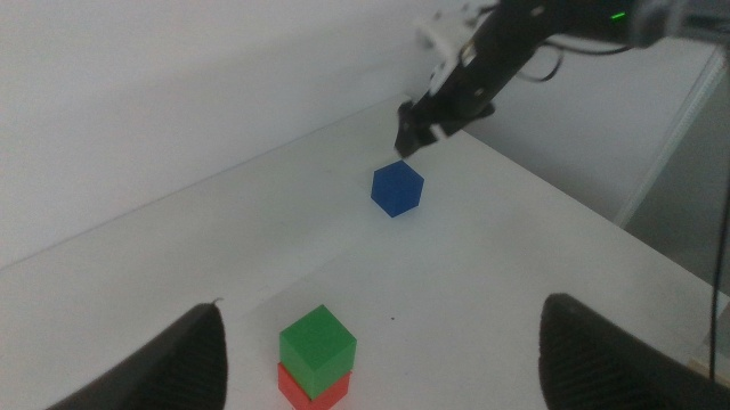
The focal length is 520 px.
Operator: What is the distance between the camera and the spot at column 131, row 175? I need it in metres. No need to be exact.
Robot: I'd say 0.67 m.
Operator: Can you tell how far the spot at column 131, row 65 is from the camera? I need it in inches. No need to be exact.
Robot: It's about 23 in away.
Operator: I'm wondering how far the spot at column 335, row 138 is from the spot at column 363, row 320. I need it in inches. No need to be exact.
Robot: Straight line: 14 in.
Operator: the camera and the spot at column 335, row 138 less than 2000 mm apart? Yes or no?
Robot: Yes.
